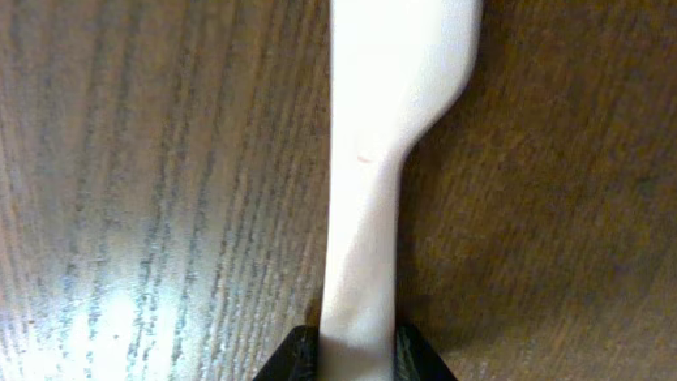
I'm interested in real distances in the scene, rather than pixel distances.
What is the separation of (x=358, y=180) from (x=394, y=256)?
0.018 meters

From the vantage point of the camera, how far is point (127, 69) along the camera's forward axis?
7.9 cm

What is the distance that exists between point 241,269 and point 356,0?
5.8 centimetres

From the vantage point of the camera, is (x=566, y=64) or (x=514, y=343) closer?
(x=566, y=64)

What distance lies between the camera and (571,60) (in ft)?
0.228

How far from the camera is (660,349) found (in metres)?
0.089

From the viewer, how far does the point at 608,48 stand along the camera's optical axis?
0.068 meters

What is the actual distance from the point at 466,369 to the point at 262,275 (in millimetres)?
52

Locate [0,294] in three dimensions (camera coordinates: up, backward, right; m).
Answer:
(-0.024, -0.102, -0.079)

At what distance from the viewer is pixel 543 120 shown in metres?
0.074

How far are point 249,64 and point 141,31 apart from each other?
0.020 m

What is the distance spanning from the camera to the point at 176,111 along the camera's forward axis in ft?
0.264

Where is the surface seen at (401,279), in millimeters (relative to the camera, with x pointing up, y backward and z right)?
(-19, -89, 13)

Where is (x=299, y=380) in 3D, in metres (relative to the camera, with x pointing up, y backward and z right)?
(-0.033, -0.073, -0.007)

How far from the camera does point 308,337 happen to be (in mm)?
88

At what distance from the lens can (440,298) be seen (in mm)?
90

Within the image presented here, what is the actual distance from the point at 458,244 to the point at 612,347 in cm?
4.4

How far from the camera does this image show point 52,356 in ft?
0.354

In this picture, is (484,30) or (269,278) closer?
(484,30)

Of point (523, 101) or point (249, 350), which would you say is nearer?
point (523, 101)

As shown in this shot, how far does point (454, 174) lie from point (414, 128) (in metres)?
0.013
